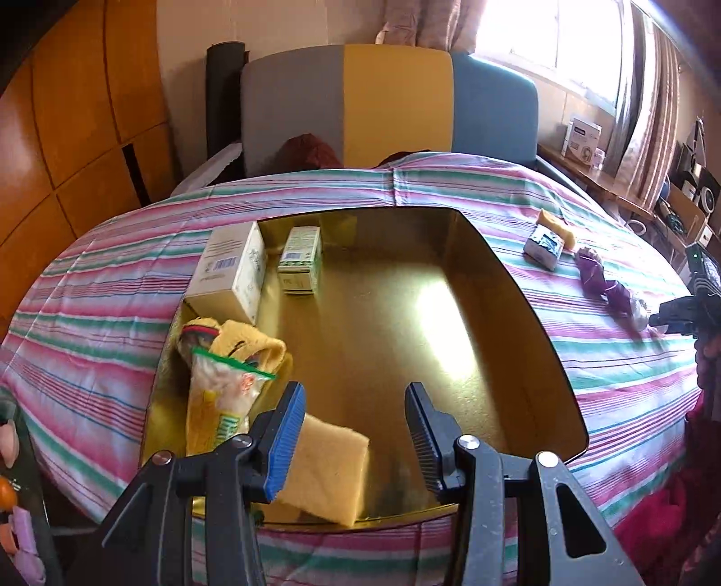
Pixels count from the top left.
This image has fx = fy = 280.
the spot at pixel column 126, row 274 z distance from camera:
31 cm
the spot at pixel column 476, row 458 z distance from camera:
7 cm
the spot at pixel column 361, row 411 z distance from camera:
19 cm
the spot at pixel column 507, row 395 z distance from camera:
19 cm
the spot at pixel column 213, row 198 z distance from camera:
44 cm
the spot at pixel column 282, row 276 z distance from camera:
24 cm
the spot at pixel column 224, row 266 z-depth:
22 cm
